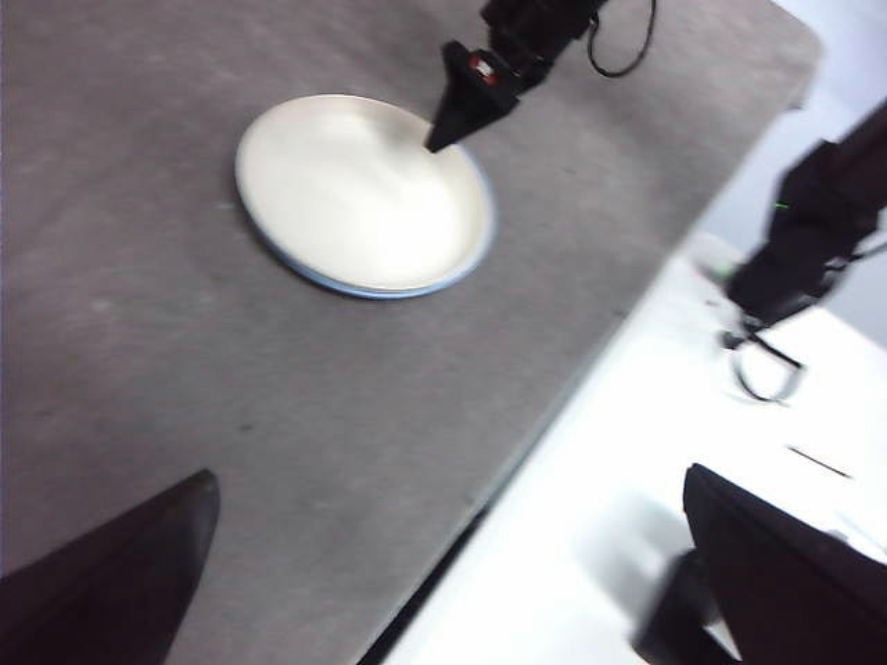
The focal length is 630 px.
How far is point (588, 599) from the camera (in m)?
0.421
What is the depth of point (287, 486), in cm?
41.2
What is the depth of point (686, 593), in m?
0.415
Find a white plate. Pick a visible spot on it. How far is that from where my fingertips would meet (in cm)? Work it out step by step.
Where the fingertips would meet: at (459, 484), depth ≈ 12.3 cm
White plate: at (363, 194), depth ≈ 53.8 cm
Ahead = object depth − fingertip depth = 53.8 − 12.3 = 41.5 cm
Right of the fingertips ≈ -7.8 cm
Down from the fingertips ≈ -14.8 cm
Total distance = √(ahead² + right² + down²) = √(41.5² + (-7.8)² + (-14.8)²) = 44.7 cm
